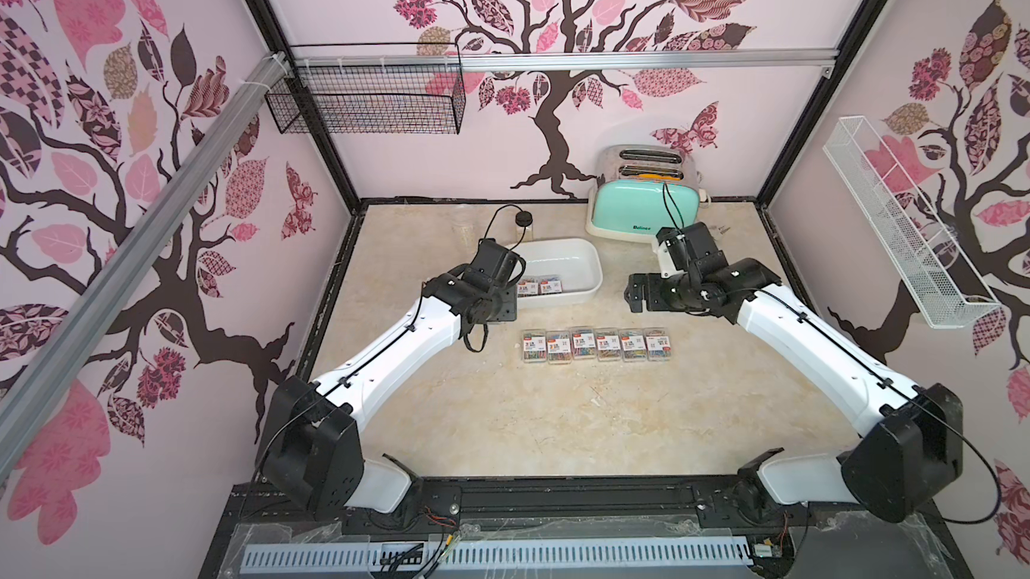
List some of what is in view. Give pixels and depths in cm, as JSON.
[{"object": "paper clip box", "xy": [608, 340], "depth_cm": 93.4}, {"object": "paper clip box", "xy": [634, 341], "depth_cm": 93.1}, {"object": "paper clip box", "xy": [659, 349], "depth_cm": 92.3}, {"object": "paper clip box", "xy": [583, 340], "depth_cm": 93.3}, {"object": "paper clip box", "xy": [534, 342], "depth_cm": 93.0}, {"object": "paper clip box side-left", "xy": [557, 345], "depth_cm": 92.9}]
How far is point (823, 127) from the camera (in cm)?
104.0
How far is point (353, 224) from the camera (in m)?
1.253
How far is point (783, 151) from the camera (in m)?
1.138
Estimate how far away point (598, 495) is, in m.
0.773
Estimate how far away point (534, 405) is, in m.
0.878
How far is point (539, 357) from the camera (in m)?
0.918
